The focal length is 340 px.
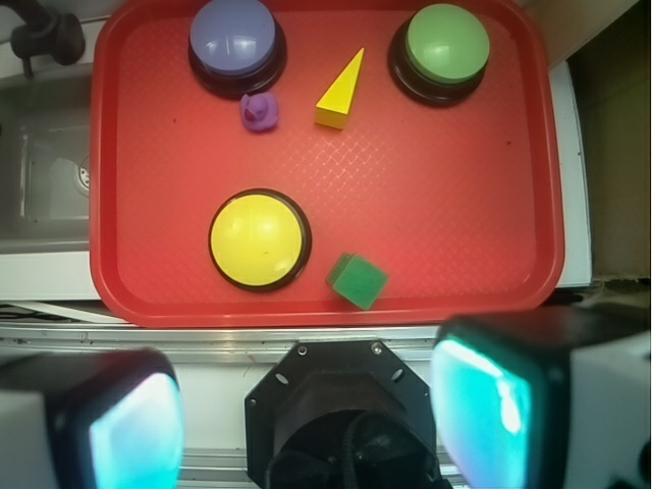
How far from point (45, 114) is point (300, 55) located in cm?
24.7

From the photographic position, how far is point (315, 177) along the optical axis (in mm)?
297

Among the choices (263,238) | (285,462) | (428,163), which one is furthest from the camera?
(428,163)

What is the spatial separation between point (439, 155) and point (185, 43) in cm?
25.6

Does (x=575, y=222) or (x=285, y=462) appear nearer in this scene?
(x=285, y=462)

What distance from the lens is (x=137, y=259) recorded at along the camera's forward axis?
29.2 cm

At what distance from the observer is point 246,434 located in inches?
10.27

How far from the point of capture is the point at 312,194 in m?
0.297

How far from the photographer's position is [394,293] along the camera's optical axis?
296mm

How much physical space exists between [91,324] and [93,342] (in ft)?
0.054

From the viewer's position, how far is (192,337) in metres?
0.283

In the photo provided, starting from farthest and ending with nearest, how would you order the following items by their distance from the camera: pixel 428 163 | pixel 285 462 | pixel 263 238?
pixel 428 163 > pixel 263 238 > pixel 285 462

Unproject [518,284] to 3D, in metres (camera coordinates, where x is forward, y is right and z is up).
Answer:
(0.300, 0.191, -0.032)

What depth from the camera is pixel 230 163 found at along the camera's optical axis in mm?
296

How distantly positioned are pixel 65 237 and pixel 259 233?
185mm

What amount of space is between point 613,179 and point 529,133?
9.0 cm

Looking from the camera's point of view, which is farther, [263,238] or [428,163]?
[428,163]

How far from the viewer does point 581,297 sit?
0.305 m

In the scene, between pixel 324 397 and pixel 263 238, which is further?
pixel 263 238

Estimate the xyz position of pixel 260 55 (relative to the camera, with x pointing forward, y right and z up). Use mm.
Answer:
(271, -41, 160)

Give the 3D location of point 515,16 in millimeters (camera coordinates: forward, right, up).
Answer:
(294, 196, 221)

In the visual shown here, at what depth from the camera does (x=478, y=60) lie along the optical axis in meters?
0.275

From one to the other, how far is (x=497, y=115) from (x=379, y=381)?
0.262 metres
